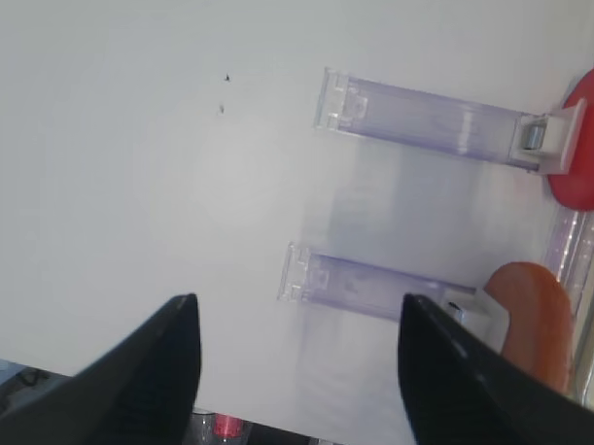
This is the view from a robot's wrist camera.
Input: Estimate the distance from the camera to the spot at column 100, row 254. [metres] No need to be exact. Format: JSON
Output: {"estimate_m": 0.33}
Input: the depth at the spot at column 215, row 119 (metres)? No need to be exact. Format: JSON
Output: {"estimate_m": 0.31}
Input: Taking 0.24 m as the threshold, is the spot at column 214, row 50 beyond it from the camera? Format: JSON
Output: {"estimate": true}
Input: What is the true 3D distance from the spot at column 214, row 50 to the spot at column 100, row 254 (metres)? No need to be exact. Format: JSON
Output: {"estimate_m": 0.16}
